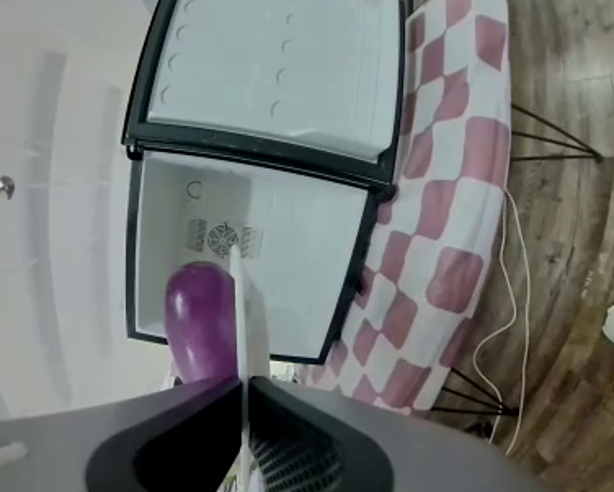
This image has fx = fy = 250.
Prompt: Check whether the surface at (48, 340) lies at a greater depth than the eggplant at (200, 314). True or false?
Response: true

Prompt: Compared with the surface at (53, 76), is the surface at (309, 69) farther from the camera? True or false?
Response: false

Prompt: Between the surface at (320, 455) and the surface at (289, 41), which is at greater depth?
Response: the surface at (289, 41)

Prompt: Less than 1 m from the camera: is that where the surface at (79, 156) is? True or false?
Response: false

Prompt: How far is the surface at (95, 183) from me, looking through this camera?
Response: 2.734 m

